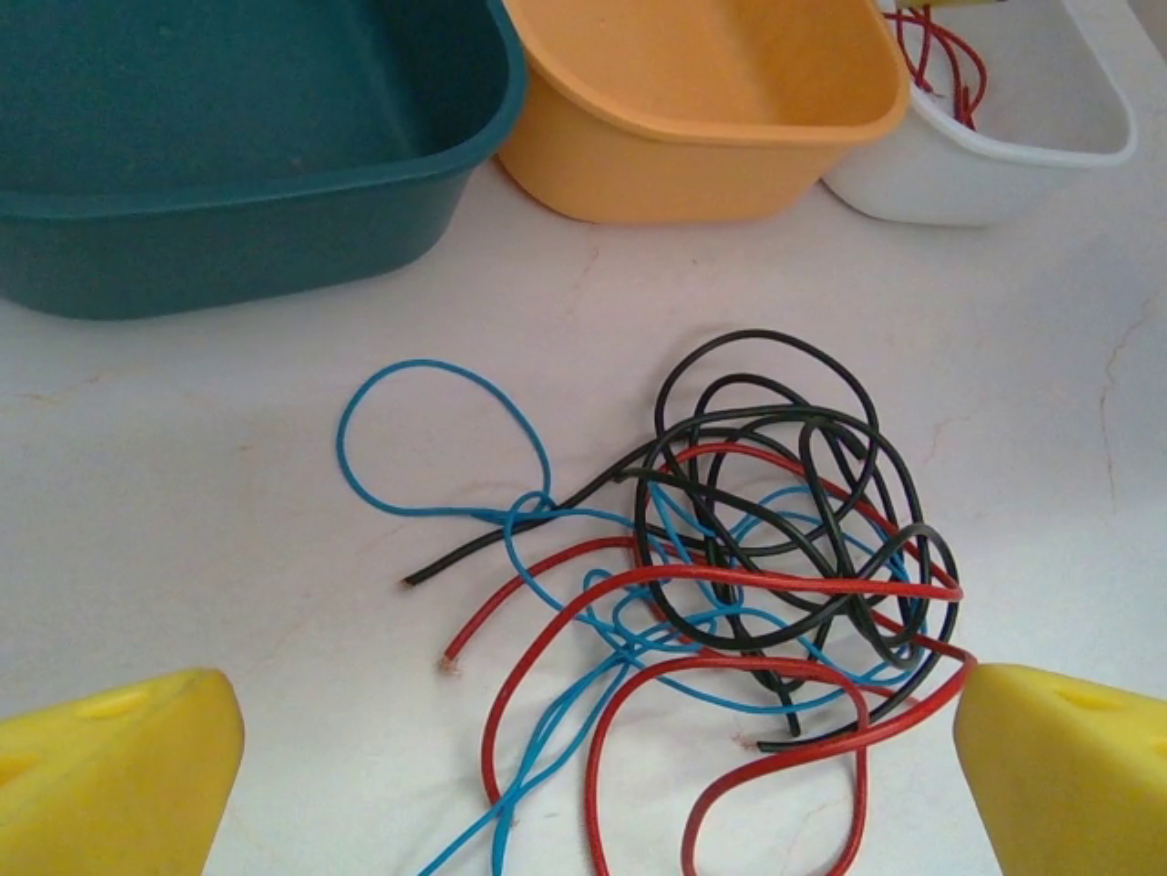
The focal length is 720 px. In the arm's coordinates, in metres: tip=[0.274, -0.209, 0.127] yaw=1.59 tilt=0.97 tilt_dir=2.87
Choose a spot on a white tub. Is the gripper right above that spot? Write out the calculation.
White tub: at (1020, 172)
Spot straight below the gripper: (432, 747)
Gap right in the image: about 0.221 m
Gap up in the image: about 0.230 m
Image right, in the arm's axes = (cos(yaw), sin(yaw)) = (cos(1.59), sin(1.59)) = (-0.019, 1.000)
Image up, in the arm's axes = (-sin(yaw), cos(yaw)) = (-1.000, -0.019)
Move = gap right * image right + gap up * image up = 0.221 * (-0.019, 1.000) + 0.230 * (-1.000, -0.019) = (-0.234, 0.217) m
New position = tip + move = (0.274, -0.209) + (-0.234, 0.217) = (0.040, 0.008) m
Distance to move = sqrt((-0.234)^2 + 0.217^2) = 0.319 m
Lined up (within 0.02 m)? 0.319 >= 0.02, so no
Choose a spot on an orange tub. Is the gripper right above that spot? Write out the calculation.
Orange tub: at (695, 165)
Spot straight below the gripper: (432, 747)
Gap right in the image: about 0.061 m
Gap up in the image: about 0.179 m
Image right, in the arm's axes = (cos(yaw), sin(yaw)) = (cos(1.59), sin(1.59)) = (-0.019, 1.000)
Image up, in the arm's axes = (-sin(yaw), cos(yaw)) = (-1.000, -0.019)
Move = gap right * image right + gap up * image up = 0.061 * (-0.019, 1.000) + 0.179 * (-1.000, -0.019) = (-0.180, 0.058) m
New position = tip + move = (0.274, -0.209) + (-0.180, 0.058) = (0.094, -0.151) m
Distance to move = sqrt((-0.180)^2 + 0.058^2) = 0.189 m
Lined up (within 0.02 m)? 0.189 >= 0.02, so no
